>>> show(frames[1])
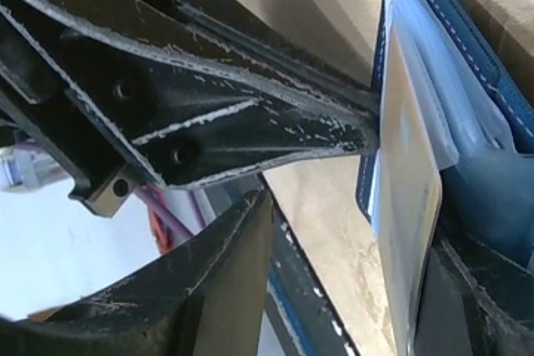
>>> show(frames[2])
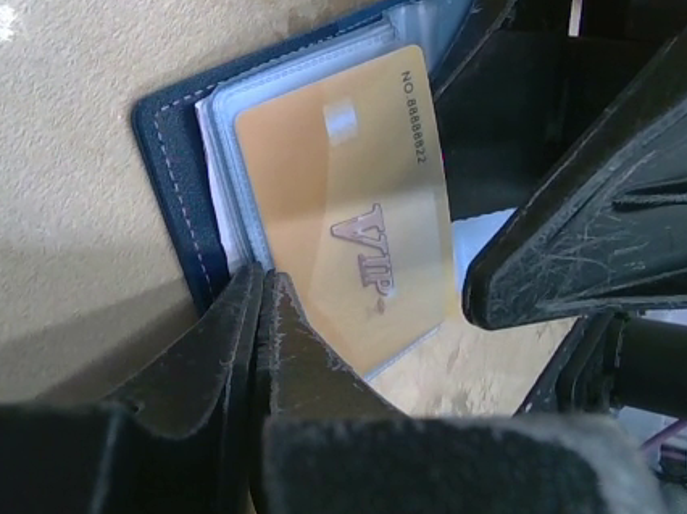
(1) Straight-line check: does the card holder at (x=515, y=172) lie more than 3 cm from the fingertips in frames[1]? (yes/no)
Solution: yes
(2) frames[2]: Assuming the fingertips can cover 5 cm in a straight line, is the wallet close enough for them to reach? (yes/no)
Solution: no
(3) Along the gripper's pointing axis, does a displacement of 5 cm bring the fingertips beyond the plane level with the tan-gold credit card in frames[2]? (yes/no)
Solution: yes
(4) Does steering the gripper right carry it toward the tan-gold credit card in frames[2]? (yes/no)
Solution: yes
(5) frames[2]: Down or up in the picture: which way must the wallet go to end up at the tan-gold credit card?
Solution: down
